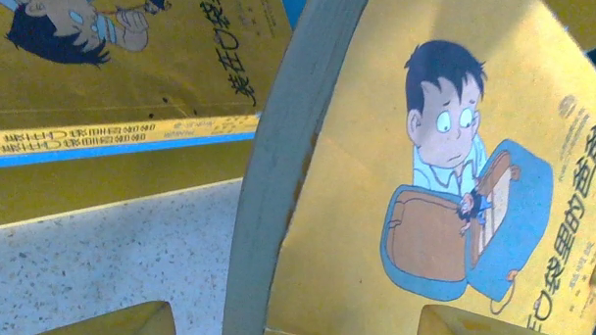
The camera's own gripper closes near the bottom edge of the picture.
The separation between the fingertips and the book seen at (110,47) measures 14.6 cm.
